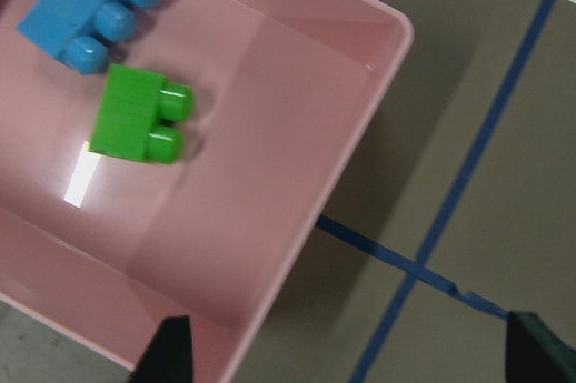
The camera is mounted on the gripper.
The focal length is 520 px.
For alignment with the pink box at <103, 245>, would you move the gripper left or right?
Left.
tcp to the pink box at <103, 245> along the approach axis, how far
213 mm.
